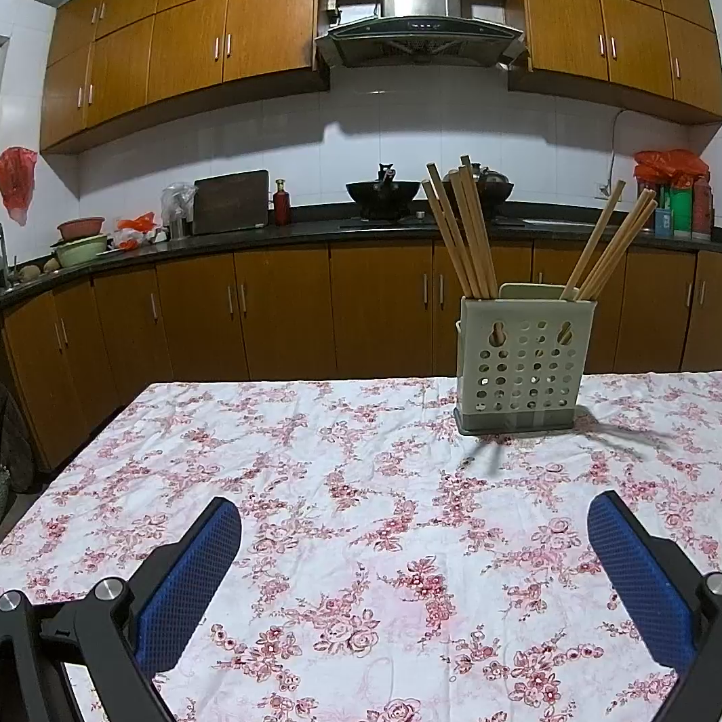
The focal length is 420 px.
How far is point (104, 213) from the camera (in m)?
1.800
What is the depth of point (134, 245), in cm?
173.2
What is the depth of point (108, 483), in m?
0.322
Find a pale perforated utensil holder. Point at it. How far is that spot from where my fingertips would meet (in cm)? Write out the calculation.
Where the fingertips would meet: pixel (413, 487), depth ≈ 13.1 cm
Pale perforated utensil holder: pixel (523, 343), depth ≈ 38.6 cm
Forward = object depth − fingertip depth = 38.6 − 13.1 = 25.5 cm
Right of the fingertips ≈ 10.3 cm
Down from the fingertips ≈ -6.8 cm
Straight-line distance = √(forward² + right² + down²) = √(25.5² + 10.3² + (-6.8)²) = 28.3 cm
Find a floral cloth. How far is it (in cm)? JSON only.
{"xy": [417, 630], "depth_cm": 21.7}
